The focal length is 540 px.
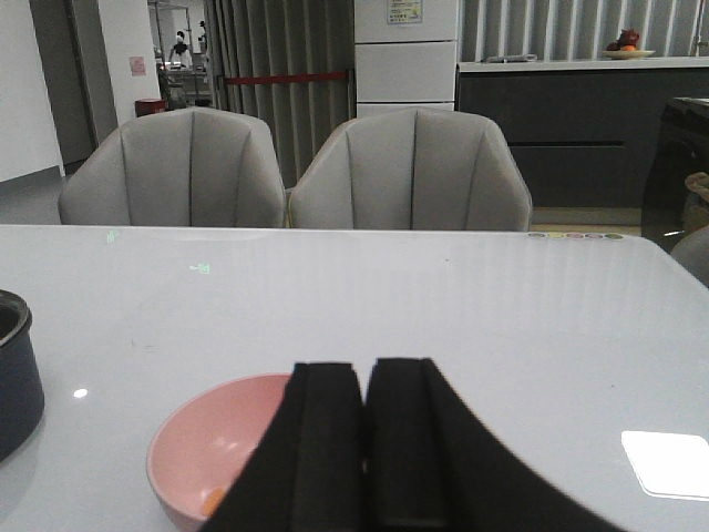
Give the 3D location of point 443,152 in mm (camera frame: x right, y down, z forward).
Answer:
(172, -208, 1102)

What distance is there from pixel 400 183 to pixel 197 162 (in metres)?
0.45

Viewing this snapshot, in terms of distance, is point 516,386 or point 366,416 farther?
point 516,386

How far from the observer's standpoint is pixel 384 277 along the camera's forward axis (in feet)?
2.30

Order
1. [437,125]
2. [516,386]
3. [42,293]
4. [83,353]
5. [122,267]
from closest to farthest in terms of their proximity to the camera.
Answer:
[516,386] → [83,353] → [42,293] → [122,267] → [437,125]

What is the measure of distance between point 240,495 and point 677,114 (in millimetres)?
2112

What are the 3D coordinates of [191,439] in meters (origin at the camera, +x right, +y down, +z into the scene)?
(-0.110, 0.121, 0.359)

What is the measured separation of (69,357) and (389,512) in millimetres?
543

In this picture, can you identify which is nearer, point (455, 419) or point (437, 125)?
point (455, 419)

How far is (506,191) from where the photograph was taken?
100.1 cm

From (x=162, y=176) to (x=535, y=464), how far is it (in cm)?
103.2

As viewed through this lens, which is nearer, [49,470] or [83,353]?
[49,470]

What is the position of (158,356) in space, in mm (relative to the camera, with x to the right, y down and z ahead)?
(-195, 99, 531)

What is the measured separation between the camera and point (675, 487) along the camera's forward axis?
1.176 feet

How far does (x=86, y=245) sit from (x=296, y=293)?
404 mm

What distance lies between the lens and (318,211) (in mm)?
1093

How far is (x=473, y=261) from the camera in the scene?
0.75 meters

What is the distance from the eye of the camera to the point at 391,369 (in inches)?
4.41

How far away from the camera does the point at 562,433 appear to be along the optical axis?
1.350 ft

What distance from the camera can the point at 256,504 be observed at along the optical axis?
0.229 feet

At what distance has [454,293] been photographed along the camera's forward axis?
2.128 feet

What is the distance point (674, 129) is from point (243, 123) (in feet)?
4.78

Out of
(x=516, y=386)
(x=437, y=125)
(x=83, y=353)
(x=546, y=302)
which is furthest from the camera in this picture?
(x=437, y=125)
